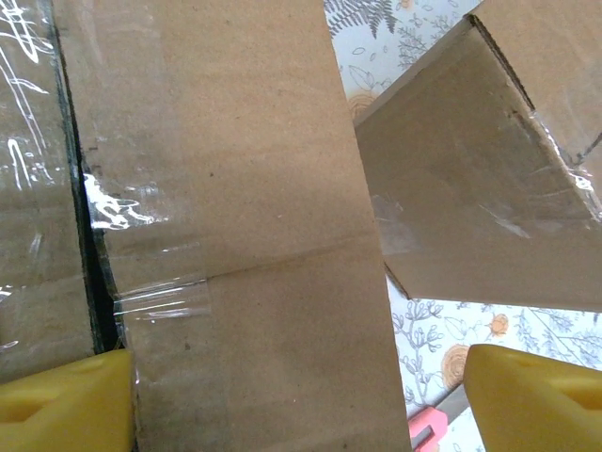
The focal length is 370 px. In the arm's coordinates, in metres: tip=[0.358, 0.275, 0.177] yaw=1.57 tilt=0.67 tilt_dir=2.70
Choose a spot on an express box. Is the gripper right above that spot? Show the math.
Express box: pixel (245, 217)
Spot straight below the gripper: (308, 365)
Gap right in the image: about -0.017 m
Gap up in the image: about 0.037 m
Image right, in the arm's axes = (cos(yaw), sin(yaw)) = (cos(1.57), sin(1.57)) = (0.001, 1.000)
Image up, in the arm's axes = (-sin(yaw), cos(yaw)) = (-1.000, 0.001)
Move = gap right * image right + gap up * image up = -0.017 * (0.001, 1.000) + 0.037 * (-1.000, 0.001) = (-0.037, -0.017) m
Target = tip + move = (0.358, 0.275) + (-0.037, -0.017) = (0.321, 0.258) m
Length of the move = sqrt((-0.037)^2 + (-0.017)^2) = 0.041 m
Lined up (within 0.02 m)? 0.041 >= 0.02, so no
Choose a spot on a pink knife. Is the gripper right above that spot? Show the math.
Pink knife: pixel (425, 433)
Spot straight below the gripper: (308, 365)
Gap right in the image: about 0.153 m
Gap up in the image: about -0.097 m
Image right, in the arm's axes = (cos(yaw), sin(yaw)) = (cos(1.57), sin(1.57)) = (0.001, 1.000)
Image up, in the arm's axes = (-sin(yaw), cos(yaw)) = (-1.000, 0.001)
Move = gap right * image right + gap up * image up = 0.153 * (0.001, 1.000) + (-0.097) * (-1.000, 0.001) = (0.097, 0.153) m
Target = tip + move = (0.358, 0.275) + (0.097, 0.153) = (0.455, 0.428) m
Length of the move = sqrt(0.097^2 + 0.153^2) = 0.181 m
Lined up (within 0.02 m)? 0.181 >= 0.02, so no
